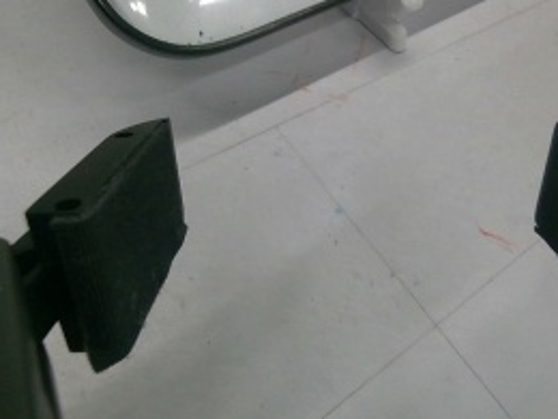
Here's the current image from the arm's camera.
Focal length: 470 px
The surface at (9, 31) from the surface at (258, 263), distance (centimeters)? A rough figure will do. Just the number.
14

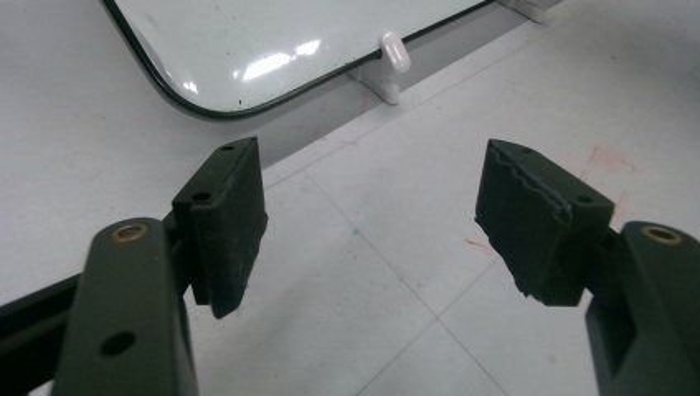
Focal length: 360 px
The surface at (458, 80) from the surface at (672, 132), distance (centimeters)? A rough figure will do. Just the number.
14

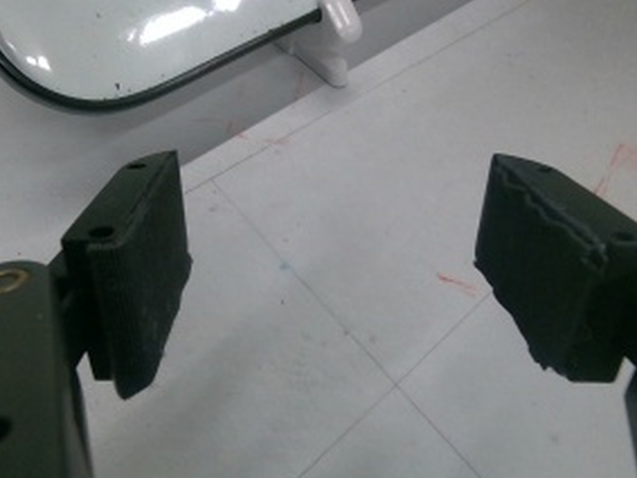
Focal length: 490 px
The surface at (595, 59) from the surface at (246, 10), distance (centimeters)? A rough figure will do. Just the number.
18

